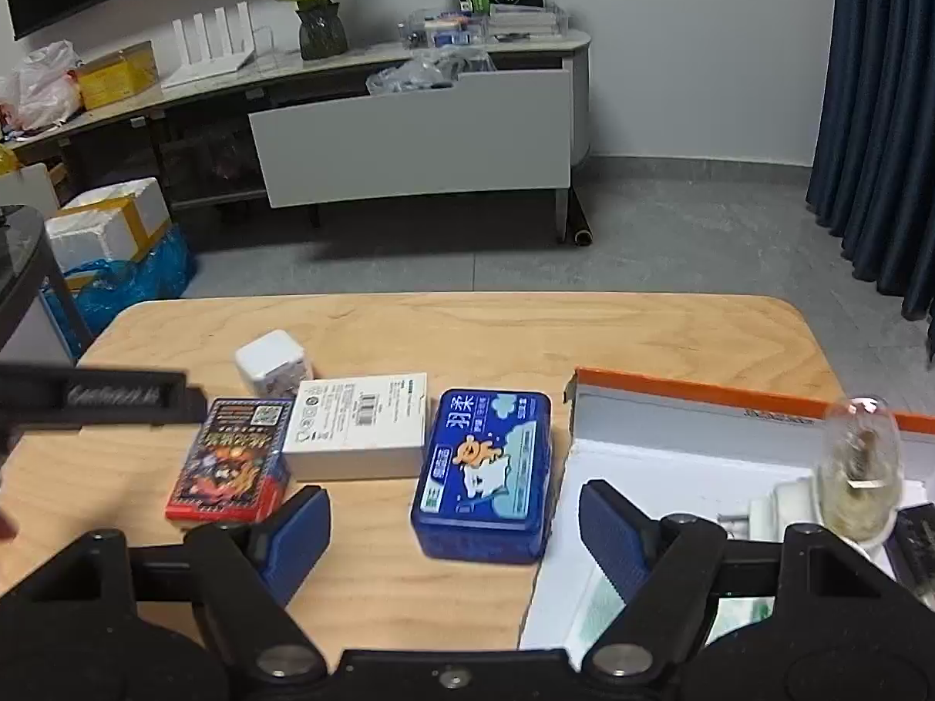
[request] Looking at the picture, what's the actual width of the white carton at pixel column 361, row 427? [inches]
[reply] 3.0 in
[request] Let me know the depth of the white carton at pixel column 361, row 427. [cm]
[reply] 30.1 cm
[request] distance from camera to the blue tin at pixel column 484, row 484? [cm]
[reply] 25.7 cm
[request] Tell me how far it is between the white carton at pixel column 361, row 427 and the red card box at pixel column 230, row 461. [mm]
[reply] 77 mm
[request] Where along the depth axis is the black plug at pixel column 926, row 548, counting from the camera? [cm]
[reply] 19.9 cm
